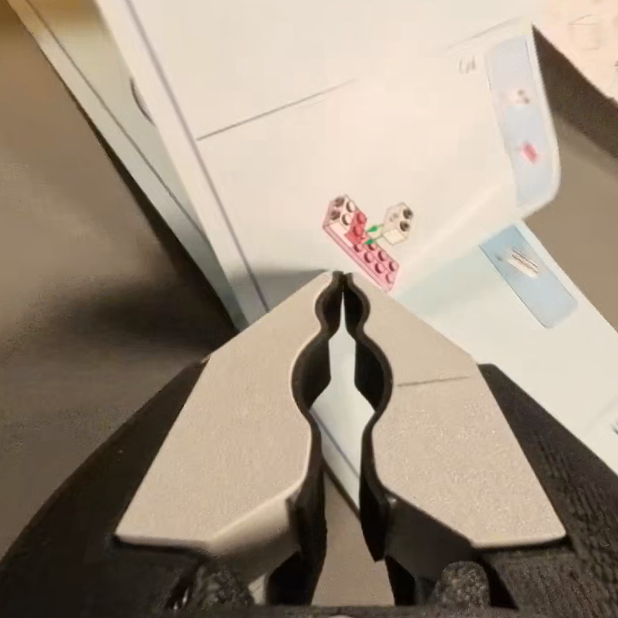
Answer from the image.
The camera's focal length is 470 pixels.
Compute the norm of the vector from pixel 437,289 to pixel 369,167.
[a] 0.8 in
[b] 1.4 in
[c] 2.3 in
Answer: c
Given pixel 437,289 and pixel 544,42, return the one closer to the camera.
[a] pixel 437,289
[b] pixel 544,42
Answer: a
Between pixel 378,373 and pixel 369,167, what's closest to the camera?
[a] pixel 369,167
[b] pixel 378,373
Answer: b
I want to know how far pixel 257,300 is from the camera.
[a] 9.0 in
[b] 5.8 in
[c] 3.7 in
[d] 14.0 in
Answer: b
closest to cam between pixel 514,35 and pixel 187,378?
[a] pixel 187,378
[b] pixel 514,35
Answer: a
